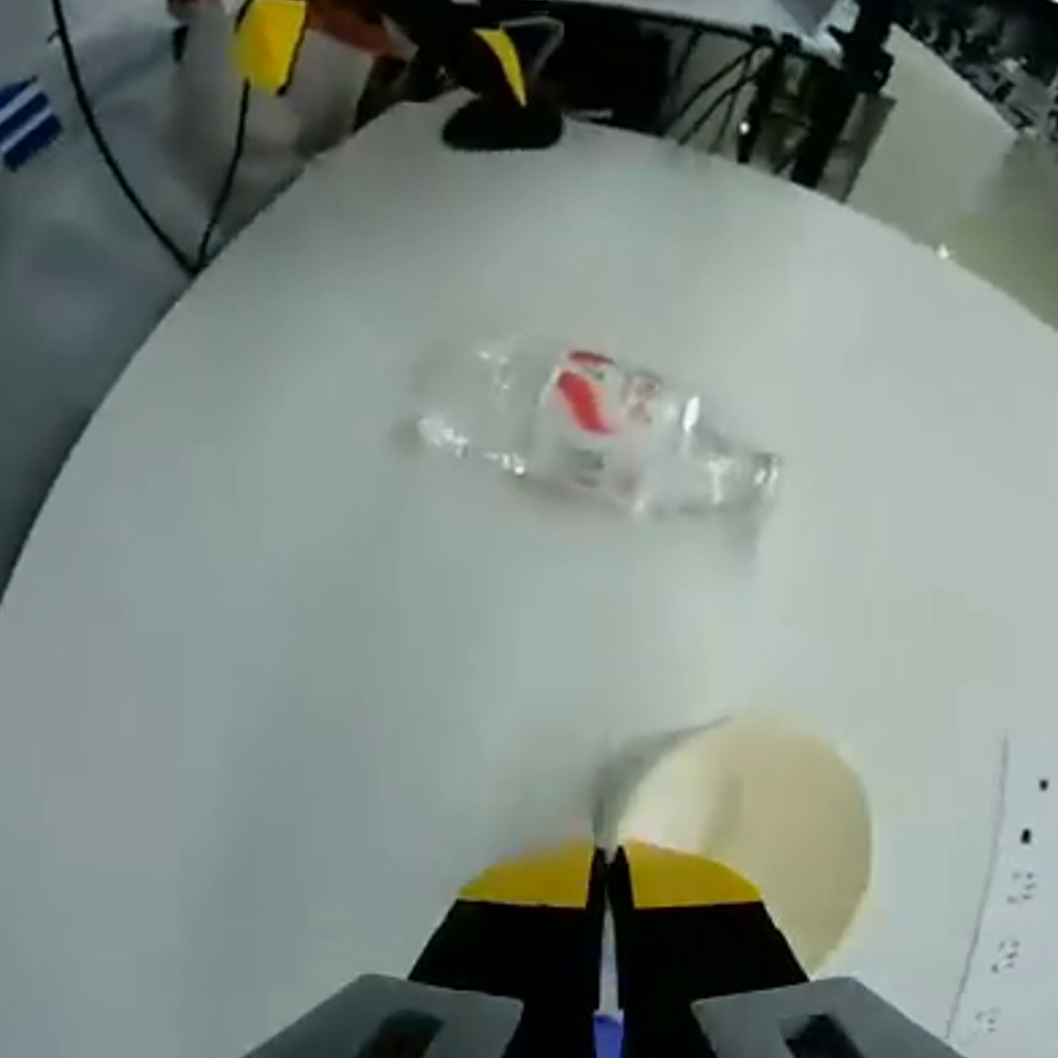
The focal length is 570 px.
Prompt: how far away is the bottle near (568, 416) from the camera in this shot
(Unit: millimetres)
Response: About 213 millimetres

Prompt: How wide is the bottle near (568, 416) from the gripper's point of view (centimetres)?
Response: About 5.8 centimetres

